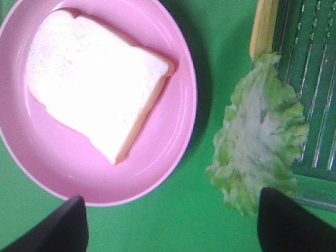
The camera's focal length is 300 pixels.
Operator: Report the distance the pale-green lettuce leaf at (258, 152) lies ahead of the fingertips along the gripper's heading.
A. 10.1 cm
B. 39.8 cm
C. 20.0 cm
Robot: A
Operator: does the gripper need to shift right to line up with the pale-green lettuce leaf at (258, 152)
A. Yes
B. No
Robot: A
